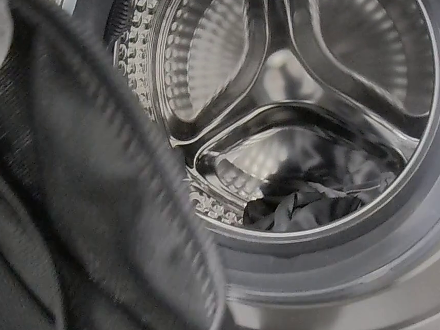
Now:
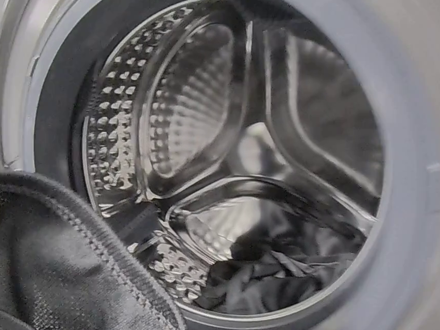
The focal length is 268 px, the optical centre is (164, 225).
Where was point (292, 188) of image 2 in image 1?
[325, 111]
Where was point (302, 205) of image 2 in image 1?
[335, 128]
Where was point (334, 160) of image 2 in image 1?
[363, 79]
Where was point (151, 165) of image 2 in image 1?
[171, 111]
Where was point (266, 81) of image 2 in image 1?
[285, 6]
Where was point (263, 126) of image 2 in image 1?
[287, 51]
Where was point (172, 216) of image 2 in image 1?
[199, 159]
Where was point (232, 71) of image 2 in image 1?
[248, 0]
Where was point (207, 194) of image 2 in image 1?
[235, 131]
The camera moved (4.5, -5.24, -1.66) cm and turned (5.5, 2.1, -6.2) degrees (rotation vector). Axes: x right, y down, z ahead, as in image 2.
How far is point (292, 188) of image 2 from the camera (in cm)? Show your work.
Same point in image 1: (325, 111)
Lens distortion: too large to triangulate
Estimated depth ≈ 38.6 cm
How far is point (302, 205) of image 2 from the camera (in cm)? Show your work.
Same point in image 1: (335, 128)
Lens distortion: too large to triangulate
Estimated depth ≈ 39.0 cm
